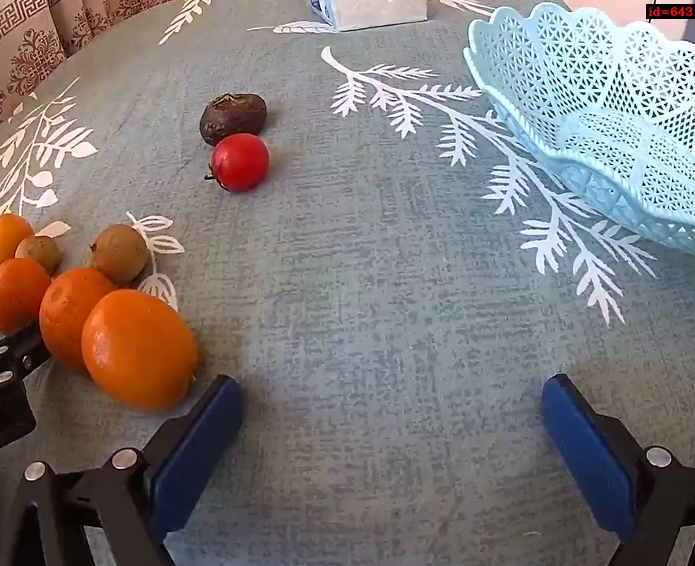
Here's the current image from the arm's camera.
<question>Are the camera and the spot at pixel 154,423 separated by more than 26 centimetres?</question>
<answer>no</answer>
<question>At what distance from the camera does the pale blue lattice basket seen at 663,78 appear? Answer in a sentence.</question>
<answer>I'd say 16.0 centimetres.</answer>
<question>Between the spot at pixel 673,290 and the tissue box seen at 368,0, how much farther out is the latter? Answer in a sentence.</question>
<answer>The tissue box seen at 368,0 is farther by 14.5 centimetres.</answer>
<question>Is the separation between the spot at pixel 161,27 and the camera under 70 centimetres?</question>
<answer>yes</answer>
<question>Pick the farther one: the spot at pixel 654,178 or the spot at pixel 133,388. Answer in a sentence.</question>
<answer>The more distant is the spot at pixel 654,178.</answer>
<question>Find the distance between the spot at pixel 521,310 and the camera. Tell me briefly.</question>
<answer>Depth: 12.2 centimetres.</answer>
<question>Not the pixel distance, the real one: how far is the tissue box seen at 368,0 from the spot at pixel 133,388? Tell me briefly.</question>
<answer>Just about 33.3 centimetres.</answer>
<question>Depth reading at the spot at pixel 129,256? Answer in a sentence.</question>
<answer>The spot at pixel 129,256 sits about 13.8 centimetres away.</answer>
